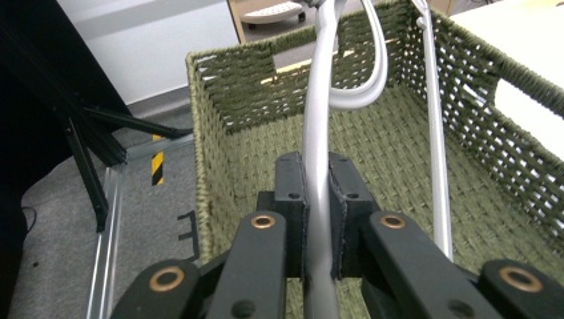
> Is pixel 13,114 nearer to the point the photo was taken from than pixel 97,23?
yep
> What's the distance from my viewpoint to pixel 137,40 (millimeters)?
about 1222 millimetres
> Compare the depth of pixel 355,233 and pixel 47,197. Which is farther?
pixel 47,197
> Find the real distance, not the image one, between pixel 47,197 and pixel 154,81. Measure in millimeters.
about 674 millimetres
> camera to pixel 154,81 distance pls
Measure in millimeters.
about 1369 millimetres
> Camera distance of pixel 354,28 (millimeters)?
about 330 millimetres
